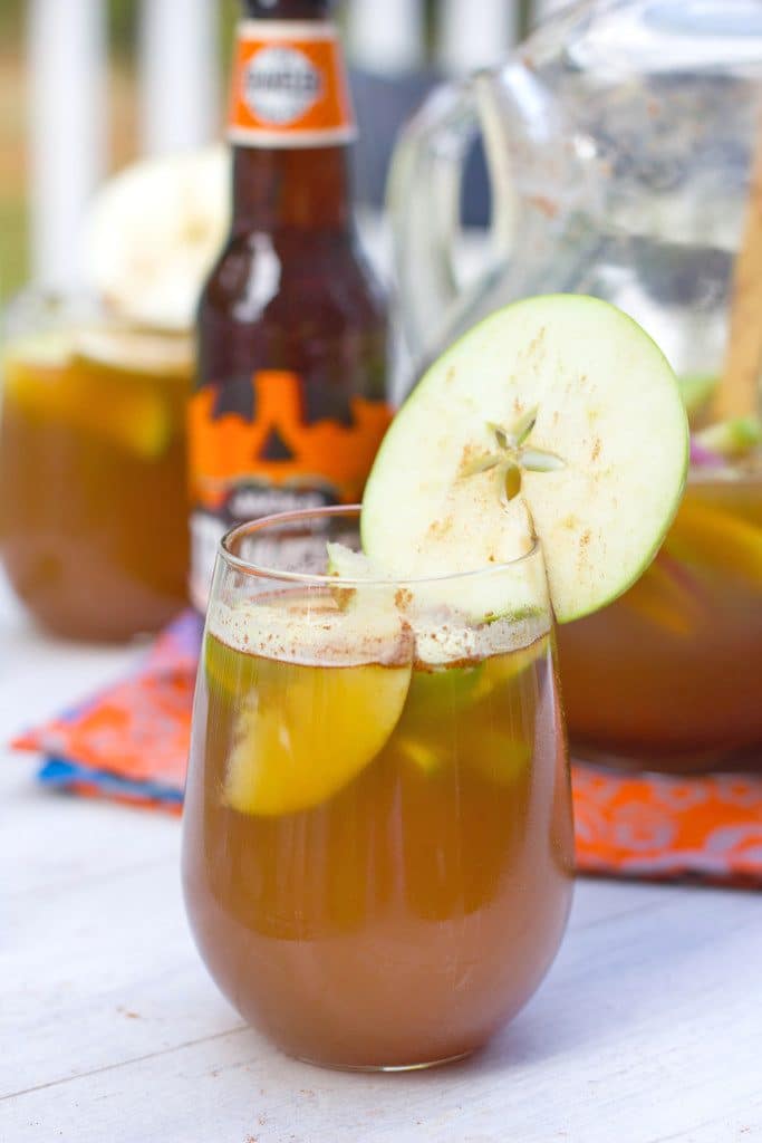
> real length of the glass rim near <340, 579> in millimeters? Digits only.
70
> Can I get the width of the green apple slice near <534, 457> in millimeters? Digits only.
77
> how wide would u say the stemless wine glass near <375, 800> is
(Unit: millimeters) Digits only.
81
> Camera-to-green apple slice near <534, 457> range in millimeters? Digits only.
560
